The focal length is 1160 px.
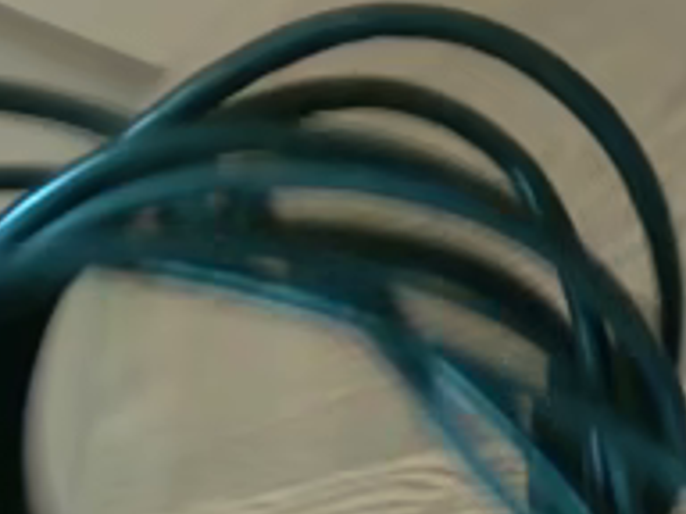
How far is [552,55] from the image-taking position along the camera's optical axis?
19.96 inches

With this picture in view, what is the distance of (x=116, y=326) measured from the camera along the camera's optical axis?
948mm

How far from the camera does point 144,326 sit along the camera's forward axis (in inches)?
34.98

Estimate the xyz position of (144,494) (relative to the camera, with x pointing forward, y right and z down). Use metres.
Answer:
(0.811, -0.131, 0.163)

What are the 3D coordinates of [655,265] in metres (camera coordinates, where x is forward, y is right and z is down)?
(0.411, 0.114, 0.003)

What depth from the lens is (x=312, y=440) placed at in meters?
0.613

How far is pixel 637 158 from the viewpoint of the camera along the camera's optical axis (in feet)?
1.435

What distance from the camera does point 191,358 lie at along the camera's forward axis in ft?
2.601

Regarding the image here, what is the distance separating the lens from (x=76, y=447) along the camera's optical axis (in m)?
0.953

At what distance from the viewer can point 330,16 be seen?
0.732 metres

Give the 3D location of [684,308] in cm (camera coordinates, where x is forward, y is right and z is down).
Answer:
(39.2, 11.9, 1.8)

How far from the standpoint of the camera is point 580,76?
48.4 centimetres
